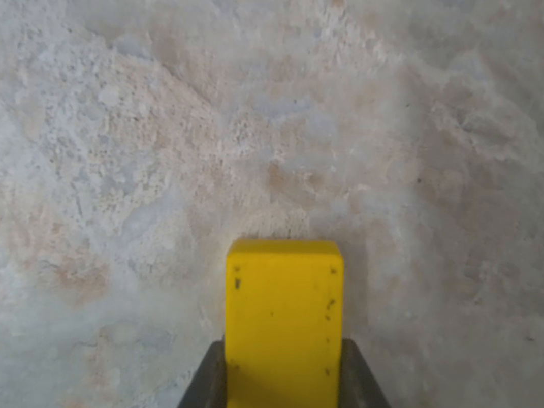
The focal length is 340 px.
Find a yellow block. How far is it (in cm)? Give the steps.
Location: (285, 276)
Edges: (225, 342), (340, 345)
Apparent span = √((340 - 225)² + (345 - 342)²) = 115 px
Physical span ≈ 2.7 cm
Depth = focal length × physical span / apparent span = 340 × 2.7 / 115 = 8.0 cm
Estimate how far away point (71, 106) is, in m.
0.093
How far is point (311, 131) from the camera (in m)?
0.104
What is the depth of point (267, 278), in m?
0.080
